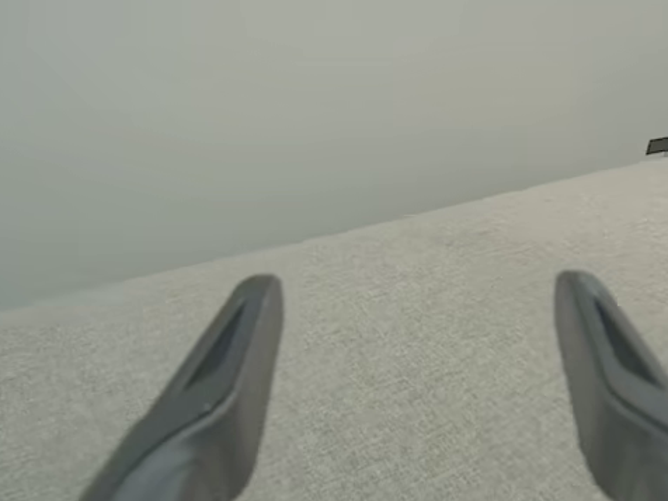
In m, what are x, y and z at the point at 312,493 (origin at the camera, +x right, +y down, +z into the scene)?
(-0.007, 0.080, 0.228)

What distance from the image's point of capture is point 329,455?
243mm

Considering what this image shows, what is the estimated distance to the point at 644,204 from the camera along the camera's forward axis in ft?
1.443

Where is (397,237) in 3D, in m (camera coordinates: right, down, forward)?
(0.036, -0.007, 0.379)

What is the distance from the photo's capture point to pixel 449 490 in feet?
0.760

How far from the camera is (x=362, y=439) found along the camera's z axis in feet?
0.822

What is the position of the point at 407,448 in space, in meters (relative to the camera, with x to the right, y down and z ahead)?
(0.027, 0.072, 0.248)

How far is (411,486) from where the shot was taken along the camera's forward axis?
233 mm

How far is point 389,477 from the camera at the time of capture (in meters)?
0.236

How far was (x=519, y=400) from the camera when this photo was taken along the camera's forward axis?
10.66 inches

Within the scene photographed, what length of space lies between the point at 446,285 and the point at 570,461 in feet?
0.388

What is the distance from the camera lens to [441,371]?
28.6cm

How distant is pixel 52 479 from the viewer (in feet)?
0.730

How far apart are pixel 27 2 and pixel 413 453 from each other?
1.198 ft
